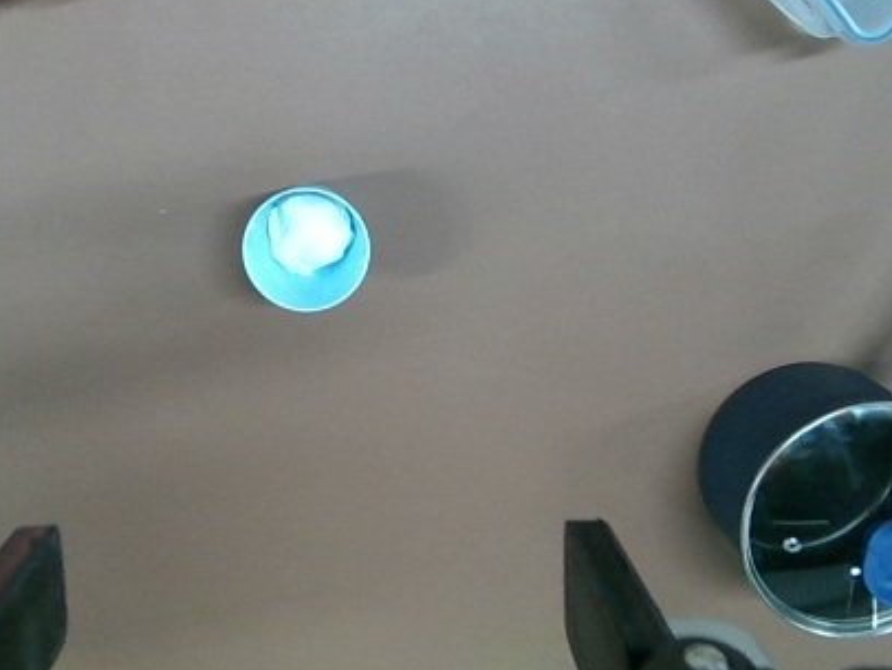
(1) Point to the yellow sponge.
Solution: no yellow sponge in this image
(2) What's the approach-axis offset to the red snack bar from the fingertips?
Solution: not in view
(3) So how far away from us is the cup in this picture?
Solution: 58.3 cm
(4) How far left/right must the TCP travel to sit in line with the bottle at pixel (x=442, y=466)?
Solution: not in this picture
